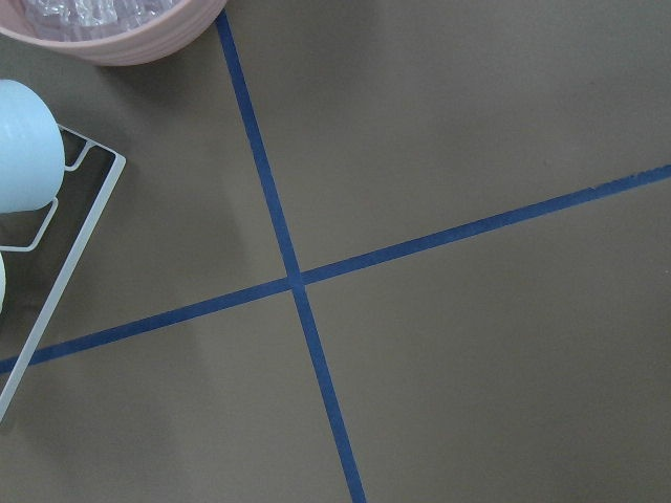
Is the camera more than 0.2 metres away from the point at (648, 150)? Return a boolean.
true
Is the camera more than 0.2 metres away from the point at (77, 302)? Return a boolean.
true
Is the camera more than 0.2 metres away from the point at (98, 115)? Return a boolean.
true
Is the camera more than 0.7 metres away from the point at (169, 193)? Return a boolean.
false
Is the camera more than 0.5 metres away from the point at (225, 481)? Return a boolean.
false
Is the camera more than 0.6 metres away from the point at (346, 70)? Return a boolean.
false
